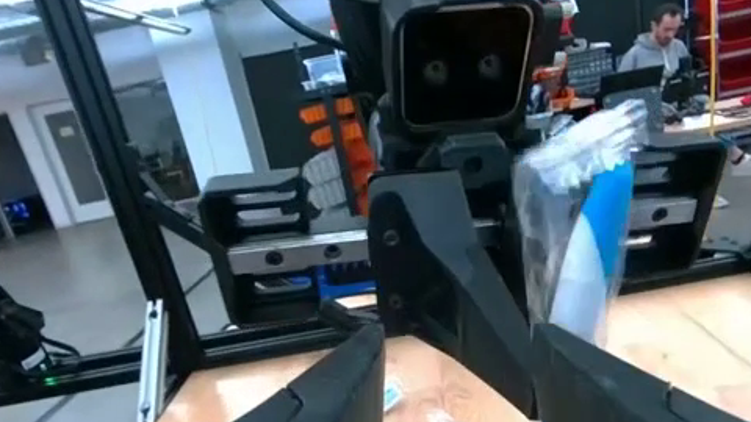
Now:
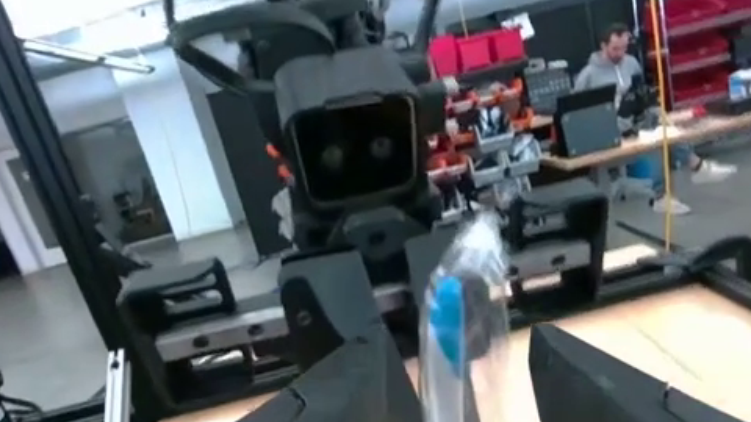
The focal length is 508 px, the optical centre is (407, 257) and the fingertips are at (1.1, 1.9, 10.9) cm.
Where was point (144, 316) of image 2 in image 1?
[219, 223]
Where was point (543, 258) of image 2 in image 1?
[644, 210]
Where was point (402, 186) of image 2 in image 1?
[502, 117]
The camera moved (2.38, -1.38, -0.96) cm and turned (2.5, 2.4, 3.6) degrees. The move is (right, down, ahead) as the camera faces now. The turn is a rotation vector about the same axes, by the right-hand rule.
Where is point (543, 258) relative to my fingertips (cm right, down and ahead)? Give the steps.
Match in image 1: (644, 210)
Lens distortion: small
With the camera's turn undone = (644, 210) rotated by (-2.5, -2.4, -3.6) degrees = (615, 219)
Shift in x = 615 − 543 = 72 px
Pixels from centre = 615 − 407 = 208 px
Depth = (focal length × move right − pixels from centre × move ahead) / shift = (508 × 2.38 − 208 × (-0.96)) / 72 = (1209.04 − (-199.68)) / 72 = 1408.72 / 72 = 19.6 cm
Right of the camera = (x − centre x) × depth / focal length = (543 − 407) × 19.6 / 508 = 5.2 cm
Down from the camera = (y − centre y) × depth / focal length = (258 − 257) × 19.6 / 508 = 0.0 cm
Offset = (right, down, depth) − fingertips = (5.2, 0.0, 19.6) − (1.1, 1.9, 10.9) = (4.1, -1.9, 8.7) cm
Between the fingers? no
